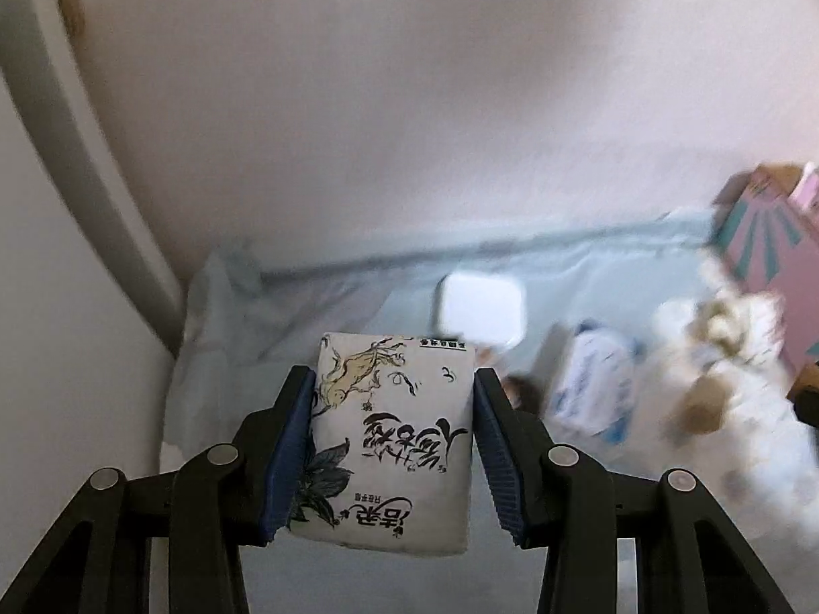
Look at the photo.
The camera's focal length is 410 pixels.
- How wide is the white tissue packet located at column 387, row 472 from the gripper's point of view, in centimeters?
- 4.2 cm
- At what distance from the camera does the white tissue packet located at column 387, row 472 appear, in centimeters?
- 9.9 cm
